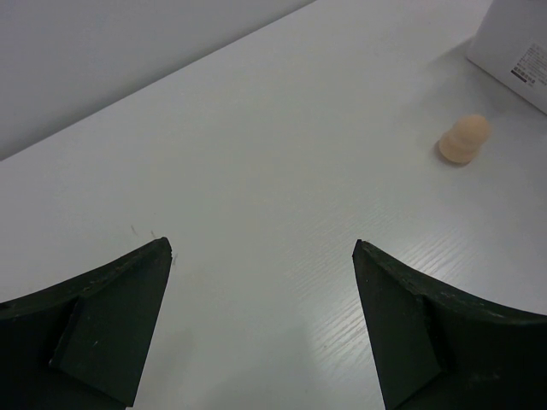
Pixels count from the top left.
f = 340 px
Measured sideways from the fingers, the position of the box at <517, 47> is 0.281 m to the right.
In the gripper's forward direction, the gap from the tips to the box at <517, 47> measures 0.293 m.
